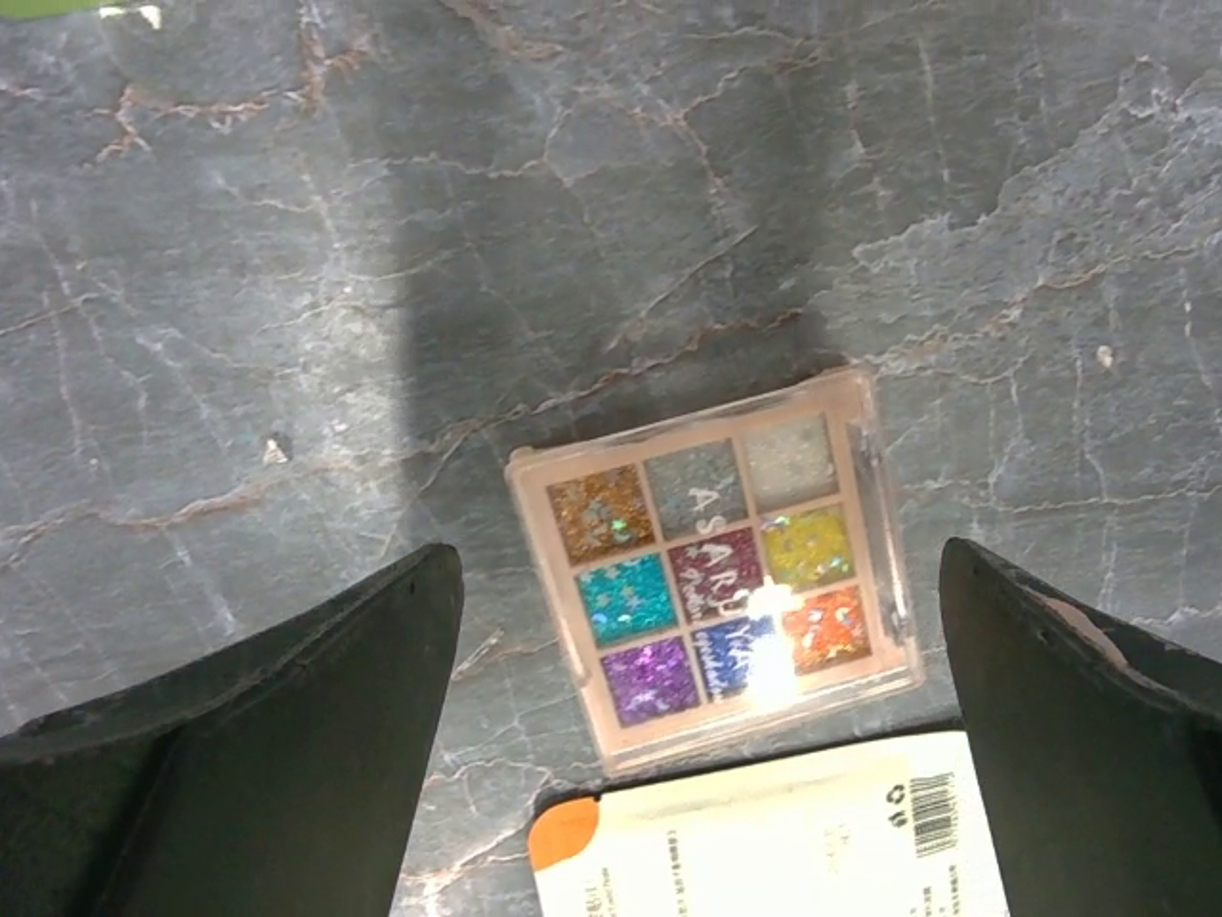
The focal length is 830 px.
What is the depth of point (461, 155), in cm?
14.5
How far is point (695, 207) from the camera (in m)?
0.153
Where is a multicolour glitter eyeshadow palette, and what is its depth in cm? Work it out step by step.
Pixel: (709, 516)
Endpoints: (553, 615), (892, 530)
Span in pixels = sqrt((892 - 553)^2 + (615 - 530)^2) = 349 px
True span ≈ 7.4 cm
Depth = focal length * true span / span in pixels = 830 * 7.4 / 349 = 17.6 cm
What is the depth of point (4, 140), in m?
0.134
